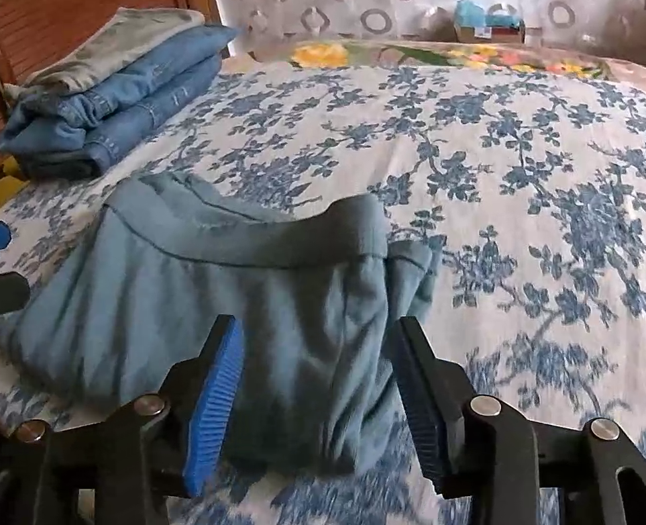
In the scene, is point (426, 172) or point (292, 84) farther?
point (292, 84)

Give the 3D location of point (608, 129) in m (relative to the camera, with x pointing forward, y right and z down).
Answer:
(0.305, 0.254, -0.112)

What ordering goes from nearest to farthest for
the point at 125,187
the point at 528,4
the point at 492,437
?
the point at 492,437
the point at 125,187
the point at 528,4

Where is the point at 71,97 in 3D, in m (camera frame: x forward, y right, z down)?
(0.356, -0.254, -0.163)

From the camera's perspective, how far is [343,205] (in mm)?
212

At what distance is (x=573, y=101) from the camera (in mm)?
349

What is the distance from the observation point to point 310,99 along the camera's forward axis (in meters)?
0.438

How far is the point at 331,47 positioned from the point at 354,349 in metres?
1.403

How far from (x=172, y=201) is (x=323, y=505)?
0.717 feet

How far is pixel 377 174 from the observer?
0.307m

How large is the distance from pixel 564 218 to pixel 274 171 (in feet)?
0.722

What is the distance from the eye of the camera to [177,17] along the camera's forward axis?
0.474 meters

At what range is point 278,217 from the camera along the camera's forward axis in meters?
0.289

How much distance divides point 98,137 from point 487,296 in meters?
0.388

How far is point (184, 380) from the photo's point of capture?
0.294ft

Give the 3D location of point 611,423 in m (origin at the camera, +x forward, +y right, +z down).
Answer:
(0.070, 0.060, 0.034)

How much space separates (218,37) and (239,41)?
190.8 cm

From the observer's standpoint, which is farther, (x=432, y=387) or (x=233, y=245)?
(x=233, y=245)

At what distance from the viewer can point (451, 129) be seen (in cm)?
34.2

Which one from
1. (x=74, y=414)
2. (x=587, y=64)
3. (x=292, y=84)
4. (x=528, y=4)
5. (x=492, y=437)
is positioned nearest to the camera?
(x=492, y=437)

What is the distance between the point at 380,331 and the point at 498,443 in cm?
11.3

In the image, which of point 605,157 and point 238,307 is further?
point 605,157

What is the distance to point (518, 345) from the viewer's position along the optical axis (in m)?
0.187
